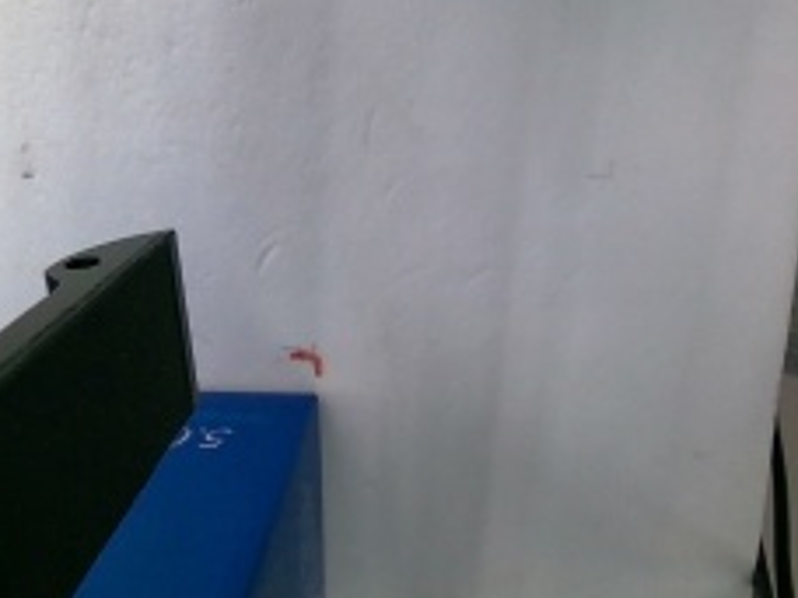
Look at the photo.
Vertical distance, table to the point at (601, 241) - 0.0 inches
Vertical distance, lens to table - 8.3 inches
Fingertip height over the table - 4.1 inches
